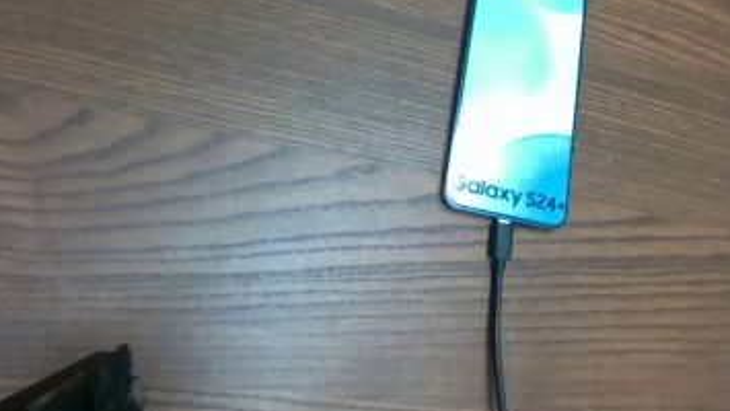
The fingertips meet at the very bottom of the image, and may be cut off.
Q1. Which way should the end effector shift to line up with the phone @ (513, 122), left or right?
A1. right

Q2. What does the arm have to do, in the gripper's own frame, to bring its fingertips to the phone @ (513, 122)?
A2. 3.2 cm right; 8.1 cm down; 28.5 cm forward

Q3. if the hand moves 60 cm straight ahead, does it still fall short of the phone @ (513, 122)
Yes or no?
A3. no

